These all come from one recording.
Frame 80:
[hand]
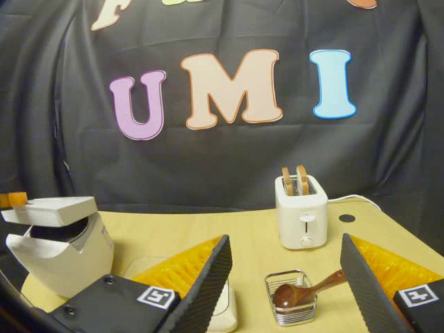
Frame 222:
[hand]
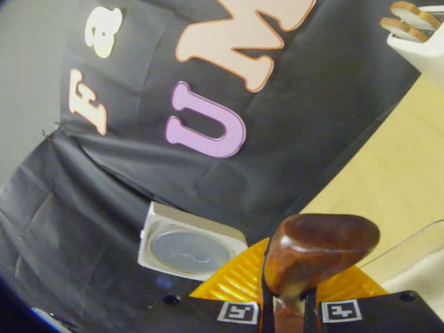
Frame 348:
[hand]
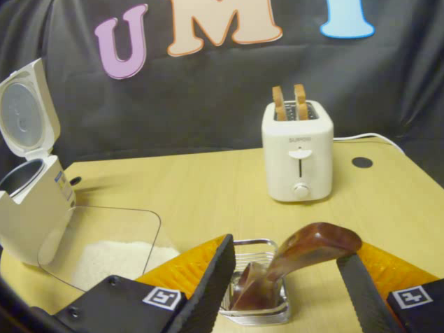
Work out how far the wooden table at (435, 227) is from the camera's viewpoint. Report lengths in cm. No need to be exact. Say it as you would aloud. twenty-four centimetres
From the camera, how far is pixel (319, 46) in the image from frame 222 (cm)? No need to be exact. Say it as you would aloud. forty-six centimetres
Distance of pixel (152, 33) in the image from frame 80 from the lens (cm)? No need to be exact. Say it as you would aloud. seventy-two centimetres
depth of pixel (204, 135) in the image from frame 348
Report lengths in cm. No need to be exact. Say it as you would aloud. seventy-five centimetres
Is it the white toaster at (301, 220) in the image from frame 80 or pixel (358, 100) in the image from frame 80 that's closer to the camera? the white toaster at (301, 220) in the image from frame 80
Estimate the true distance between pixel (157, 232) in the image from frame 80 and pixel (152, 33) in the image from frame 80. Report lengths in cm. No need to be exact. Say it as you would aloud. eighty-two centimetres
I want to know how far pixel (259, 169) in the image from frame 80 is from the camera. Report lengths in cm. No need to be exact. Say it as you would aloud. eighty-five centimetres
